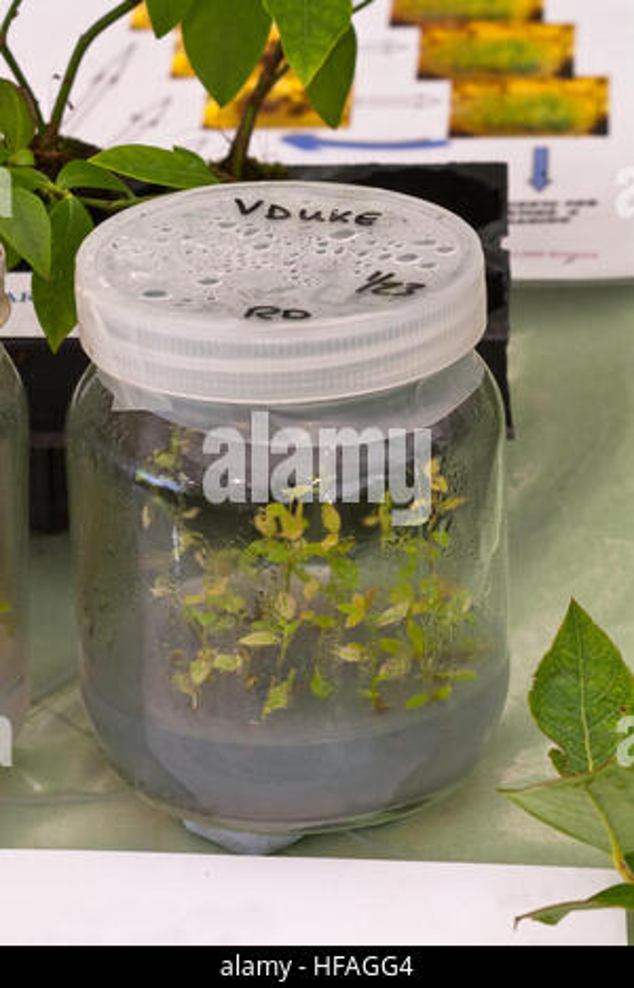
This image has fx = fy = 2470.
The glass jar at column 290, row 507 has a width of 7.4 cm.
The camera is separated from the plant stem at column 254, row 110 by 54.7 cm.
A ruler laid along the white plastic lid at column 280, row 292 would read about 6.8 cm.
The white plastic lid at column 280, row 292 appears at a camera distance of 41.7 cm.
